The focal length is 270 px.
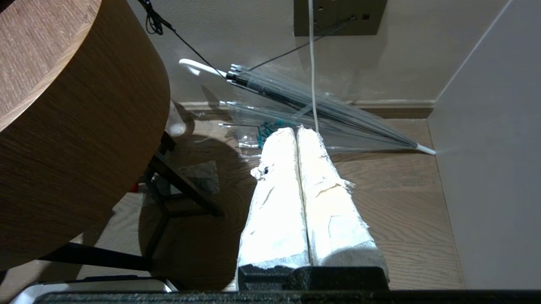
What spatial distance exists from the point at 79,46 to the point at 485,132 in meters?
0.70

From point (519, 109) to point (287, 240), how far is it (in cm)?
59.8

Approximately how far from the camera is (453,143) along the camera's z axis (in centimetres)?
68.3

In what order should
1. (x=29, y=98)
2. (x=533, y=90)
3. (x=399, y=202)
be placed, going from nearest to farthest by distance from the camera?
1. (x=29, y=98)
2. (x=533, y=90)
3. (x=399, y=202)

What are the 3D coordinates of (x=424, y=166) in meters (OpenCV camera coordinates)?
(0.434, 0.037, 0.763)

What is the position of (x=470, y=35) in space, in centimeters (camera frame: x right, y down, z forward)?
(42.2, -25.0, 56.6)

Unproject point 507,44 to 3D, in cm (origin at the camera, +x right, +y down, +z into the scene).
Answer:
(44.3, -20.5, 50.0)

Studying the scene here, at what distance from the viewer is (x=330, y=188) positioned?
8.9cm

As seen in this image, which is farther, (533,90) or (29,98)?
(533,90)

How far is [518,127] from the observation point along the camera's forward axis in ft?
1.55

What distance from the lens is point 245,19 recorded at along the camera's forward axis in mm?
562

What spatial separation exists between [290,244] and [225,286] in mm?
712

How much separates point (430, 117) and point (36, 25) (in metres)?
0.88

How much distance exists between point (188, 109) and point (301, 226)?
0.84 metres

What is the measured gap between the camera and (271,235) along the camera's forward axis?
75 mm

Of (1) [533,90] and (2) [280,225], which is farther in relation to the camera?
(1) [533,90]

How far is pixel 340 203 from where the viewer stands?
0.277 ft

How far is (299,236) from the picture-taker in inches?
2.94

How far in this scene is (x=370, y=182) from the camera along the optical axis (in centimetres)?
76.4

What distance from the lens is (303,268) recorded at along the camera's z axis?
67 mm

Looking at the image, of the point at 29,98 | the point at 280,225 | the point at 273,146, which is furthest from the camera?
the point at 29,98

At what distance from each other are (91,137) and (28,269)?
30.13 inches

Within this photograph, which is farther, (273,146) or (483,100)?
(483,100)
